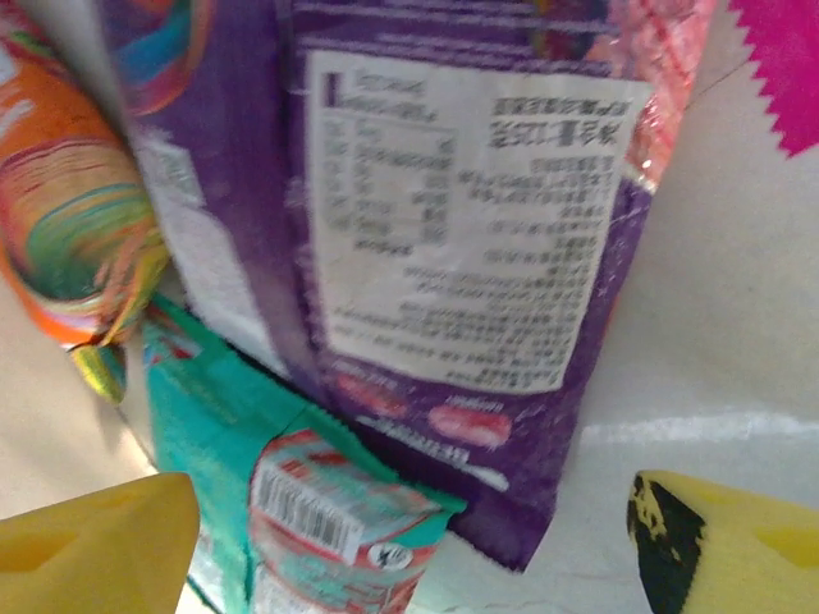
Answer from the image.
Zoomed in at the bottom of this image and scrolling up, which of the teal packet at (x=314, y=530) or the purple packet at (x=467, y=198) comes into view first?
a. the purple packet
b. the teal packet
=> b
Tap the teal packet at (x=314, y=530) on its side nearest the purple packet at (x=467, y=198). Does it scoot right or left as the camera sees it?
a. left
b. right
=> a
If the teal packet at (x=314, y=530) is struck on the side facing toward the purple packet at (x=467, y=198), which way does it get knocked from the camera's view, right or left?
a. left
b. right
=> a
